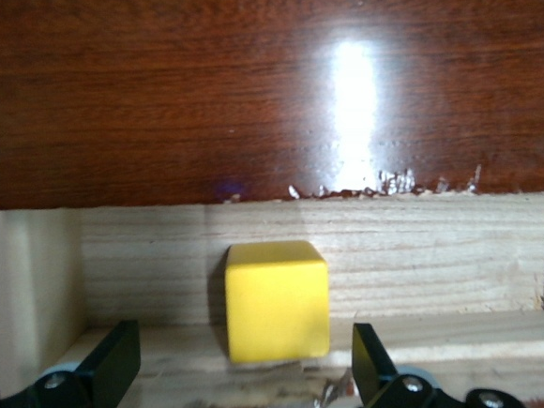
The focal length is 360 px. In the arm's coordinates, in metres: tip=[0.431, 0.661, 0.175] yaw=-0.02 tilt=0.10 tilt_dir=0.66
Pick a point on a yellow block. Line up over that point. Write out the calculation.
Yellow block: at (277, 299)
Where the gripper would land: (249, 323)
Error right in the picture ≈ 0.014 m
Error up in the picture ≈ 0.011 m
Picture right, in the arm's axes = (cos(yaw), sin(yaw)) = (cos(-0.02), sin(-0.02)) = (1.000, -0.020)
Picture up, in the arm's axes = (-sin(yaw), cos(yaw)) = (0.020, 1.000)
Move = error right × picture right + error up × picture up = 0.014 × (1.000, -0.020) + 0.011 × (0.020, 1.000) = (0.014, 0.011) m
New position = tip + move = (0.431, 0.661) + (0.014, 0.011) = (0.445, 0.672) m
Length of the move = √(0.014² + 0.011²) = 0.018 m
Lined up to begin with (within 0.02 m)? 0.018 < 0.02, so yes
